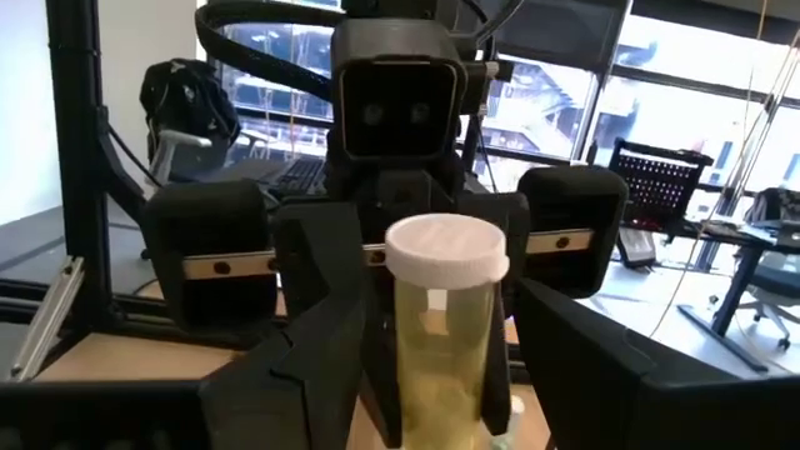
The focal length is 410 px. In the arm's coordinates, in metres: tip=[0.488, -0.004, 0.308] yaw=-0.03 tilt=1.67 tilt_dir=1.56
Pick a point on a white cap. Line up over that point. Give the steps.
White cap: pixel (445, 248)
Spot straight below the gripper: (447, 293)
Error right in the picture ≈ -0.006 m
Error up in the picture ≈ -0.015 m, after correcting for the viewing angle (in raw pixels, the point is above the landing spot)
Picture right, in the arm's axes = (cos(yaw), sin(yaw)) = (cos(-0.03), sin(-0.03)) = (1.000, -0.030)
Picture up, in the arm's axes = (-sin(yaw), cos(yaw)) = (0.030, 1.000)
Move = error right × picture right + error up × picture up = -0.006 × (1.000, -0.030) + (-0.015) × (0.030, 1.000) = (-0.006, -0.015) m
New position = tip + move = (0.488, -0.004) + (-0.006, -0.015) = (0.482, -0.019) m
Distance to move = √((-0.006)² + (-0.015)²) = 0.016 m
Lined up before the move (within 0.02 m)? 0.016 < 0.02, so yes
